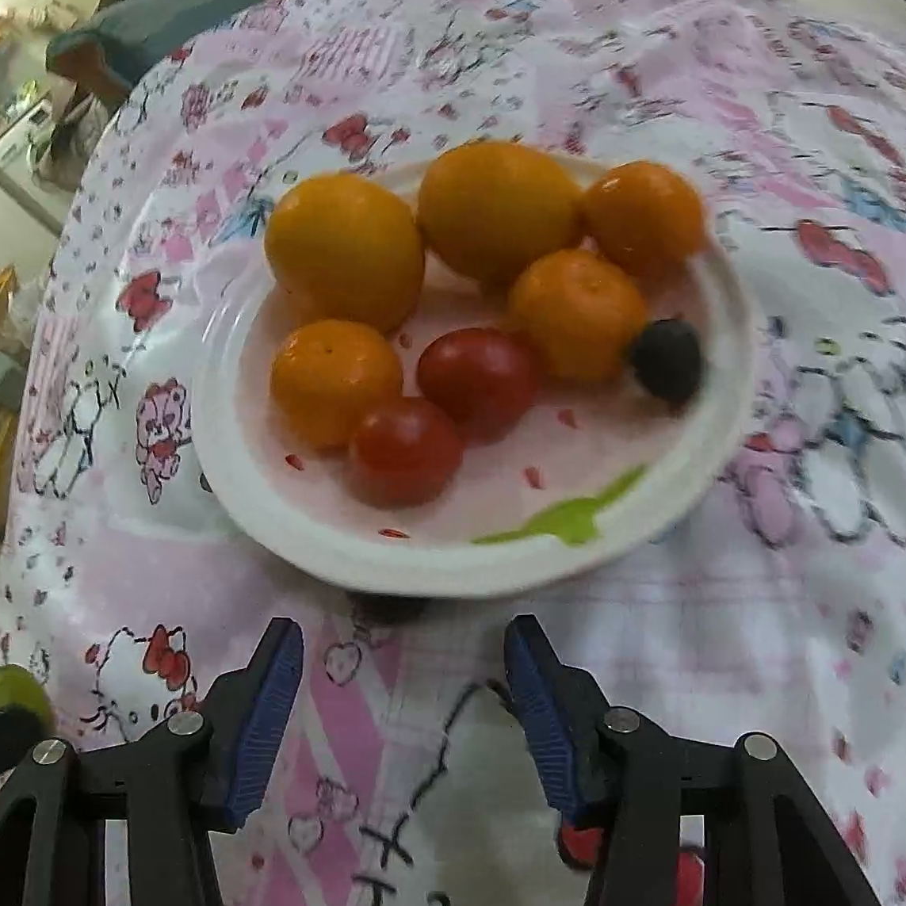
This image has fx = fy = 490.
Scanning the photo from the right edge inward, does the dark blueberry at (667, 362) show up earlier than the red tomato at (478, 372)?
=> Yes
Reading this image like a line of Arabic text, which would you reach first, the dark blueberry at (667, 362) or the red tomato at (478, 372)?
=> The dark blueberry
